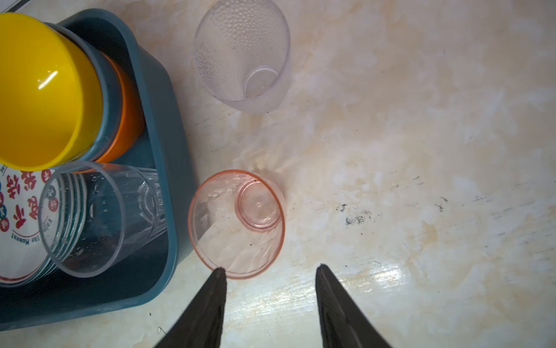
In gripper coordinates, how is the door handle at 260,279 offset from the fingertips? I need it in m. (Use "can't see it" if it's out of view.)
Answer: can't see it
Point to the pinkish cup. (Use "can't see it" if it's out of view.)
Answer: 237,223
